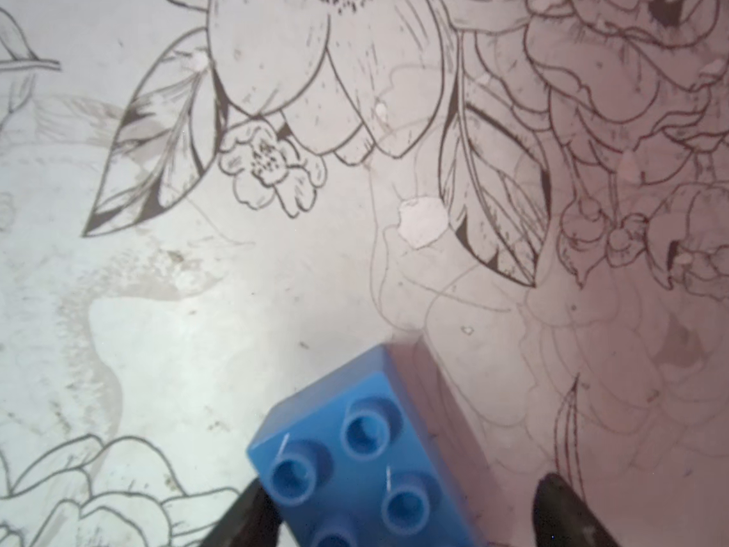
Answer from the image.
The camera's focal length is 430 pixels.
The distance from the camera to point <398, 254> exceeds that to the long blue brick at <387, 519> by 23 mm.
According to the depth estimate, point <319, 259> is 104 mm from the camera.
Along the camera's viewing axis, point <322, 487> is 84 mm out.
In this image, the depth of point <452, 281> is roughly 103 mm.
